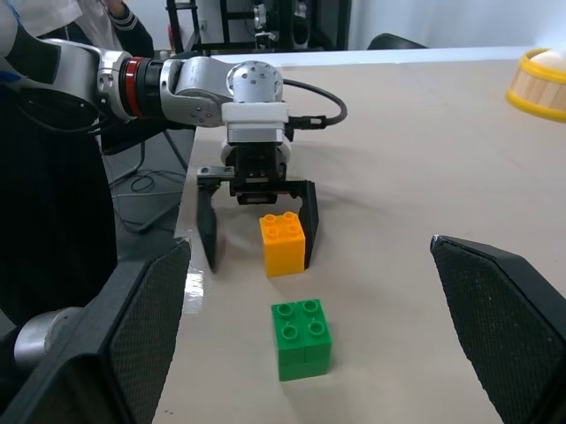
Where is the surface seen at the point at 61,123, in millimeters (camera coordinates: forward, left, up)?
(349, 219, 90)

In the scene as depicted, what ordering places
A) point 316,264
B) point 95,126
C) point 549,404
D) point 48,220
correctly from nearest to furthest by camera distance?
1. point 549,404
2. point 316,264
3. point 95,126
4. point 48,220

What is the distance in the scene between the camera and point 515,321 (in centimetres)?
6.8

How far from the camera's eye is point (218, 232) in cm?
31.0

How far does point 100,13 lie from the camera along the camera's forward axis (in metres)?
1.067

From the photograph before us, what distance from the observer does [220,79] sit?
32.4 centimetres

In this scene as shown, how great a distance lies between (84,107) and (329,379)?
315 millimetres

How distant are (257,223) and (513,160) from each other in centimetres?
31.5

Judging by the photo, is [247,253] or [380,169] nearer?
[247,253]

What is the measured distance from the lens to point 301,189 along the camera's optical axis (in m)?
0.299

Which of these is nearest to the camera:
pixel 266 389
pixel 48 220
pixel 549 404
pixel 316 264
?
pixel 549 404

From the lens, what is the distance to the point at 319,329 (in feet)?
0.624

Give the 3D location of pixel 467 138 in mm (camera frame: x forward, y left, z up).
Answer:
(452, -245, 96)

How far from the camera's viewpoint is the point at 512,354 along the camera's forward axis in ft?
0.224

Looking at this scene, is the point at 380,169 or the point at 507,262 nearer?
the point at 507,262

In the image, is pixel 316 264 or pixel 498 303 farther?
pixel 316 264

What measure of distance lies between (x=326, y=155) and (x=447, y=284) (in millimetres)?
327

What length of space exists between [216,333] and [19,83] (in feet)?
0.890

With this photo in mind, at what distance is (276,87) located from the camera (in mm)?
321

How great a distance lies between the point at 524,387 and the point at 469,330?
1.9cm

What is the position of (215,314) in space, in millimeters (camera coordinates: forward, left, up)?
(242, 44, -71)

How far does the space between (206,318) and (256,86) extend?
201mm

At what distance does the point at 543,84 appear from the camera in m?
0.496
